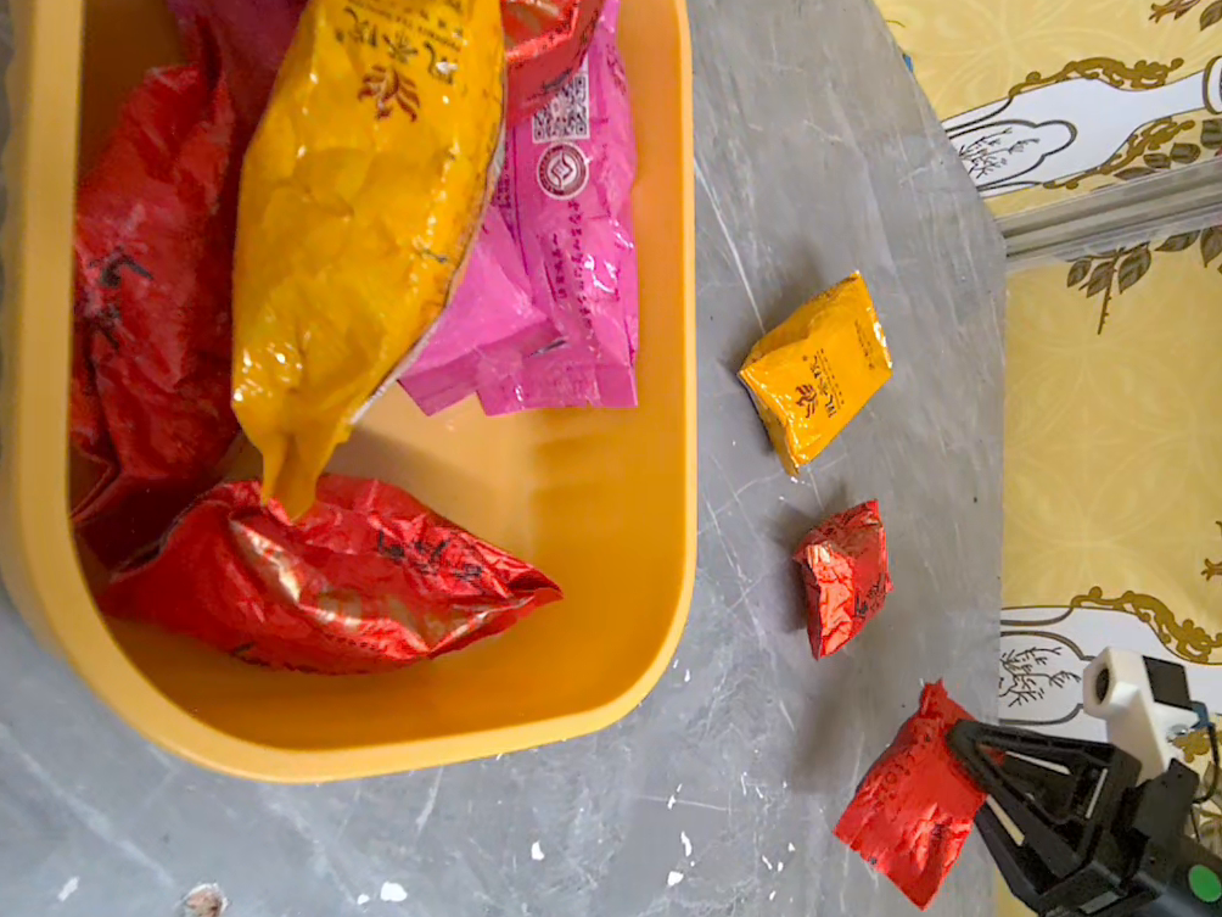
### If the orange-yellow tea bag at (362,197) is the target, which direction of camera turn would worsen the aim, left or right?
right

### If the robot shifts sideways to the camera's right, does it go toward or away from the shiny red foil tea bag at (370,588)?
away from

